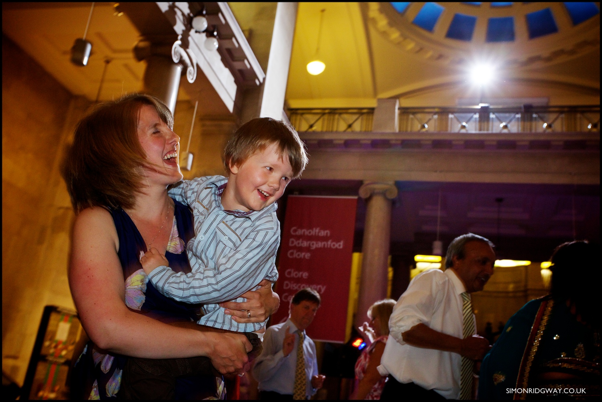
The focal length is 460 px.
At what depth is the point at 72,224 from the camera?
58.6 inches

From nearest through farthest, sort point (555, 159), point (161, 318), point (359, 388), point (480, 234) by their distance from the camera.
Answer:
1. point (161, 318)
2. point (359, 388)
3. point (555, 159)
4. point (480, 234)

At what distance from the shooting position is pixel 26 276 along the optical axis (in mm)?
9938

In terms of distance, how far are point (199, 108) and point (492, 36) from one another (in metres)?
11.8

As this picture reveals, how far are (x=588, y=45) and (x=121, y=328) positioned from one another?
16687 mm

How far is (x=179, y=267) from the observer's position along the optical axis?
1649 millimetres

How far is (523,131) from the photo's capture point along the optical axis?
464 inches

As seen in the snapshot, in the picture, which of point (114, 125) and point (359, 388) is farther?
point (359, 388)

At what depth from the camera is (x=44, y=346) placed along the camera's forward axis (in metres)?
8.20

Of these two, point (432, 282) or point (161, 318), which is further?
point (432, 282)

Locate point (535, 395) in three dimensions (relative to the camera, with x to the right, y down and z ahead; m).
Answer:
(1.21, 1.00, 2.39)

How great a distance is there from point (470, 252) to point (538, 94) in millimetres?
14179

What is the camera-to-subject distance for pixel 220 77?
7672mm

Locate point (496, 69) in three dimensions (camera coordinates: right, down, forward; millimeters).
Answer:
(6553, -4416, 15531)

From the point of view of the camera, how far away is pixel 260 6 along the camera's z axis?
30.1ft

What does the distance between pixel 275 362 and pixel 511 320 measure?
2954 millimetres

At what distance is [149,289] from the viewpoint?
154 cm

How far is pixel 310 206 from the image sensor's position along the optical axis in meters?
10.1

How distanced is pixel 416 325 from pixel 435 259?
13153 mm

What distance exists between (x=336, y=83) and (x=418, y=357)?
1376cm

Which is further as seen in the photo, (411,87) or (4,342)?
(411,87)

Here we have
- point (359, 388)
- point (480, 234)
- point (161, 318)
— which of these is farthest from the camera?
point (480, 234)

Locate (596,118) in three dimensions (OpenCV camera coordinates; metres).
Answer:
(8.40, -2.34, 13.18)
